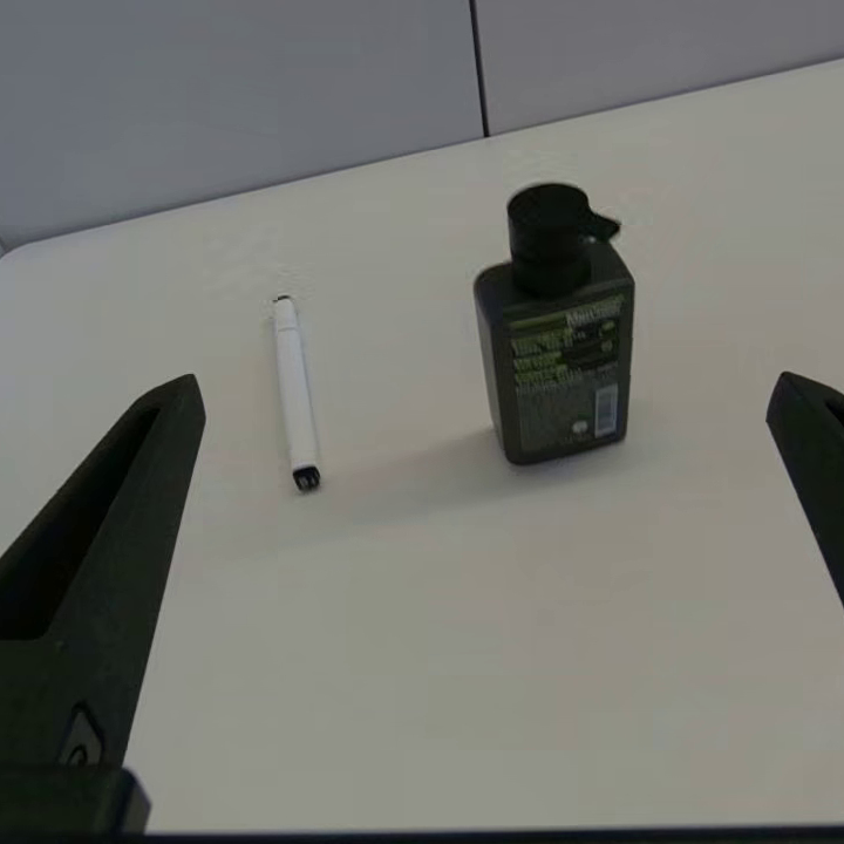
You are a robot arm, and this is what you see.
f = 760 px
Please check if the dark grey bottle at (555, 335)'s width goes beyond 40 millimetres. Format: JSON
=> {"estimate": true}
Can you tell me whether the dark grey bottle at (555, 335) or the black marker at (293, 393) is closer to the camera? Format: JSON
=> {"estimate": "dark grey bottle"}
